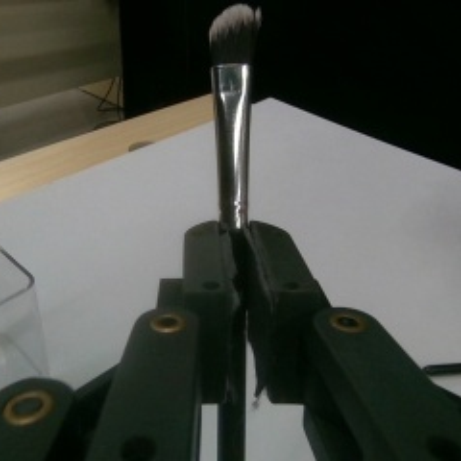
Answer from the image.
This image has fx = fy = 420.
the brush handle at 231,73 tip-to-tip length: 38 millimetres
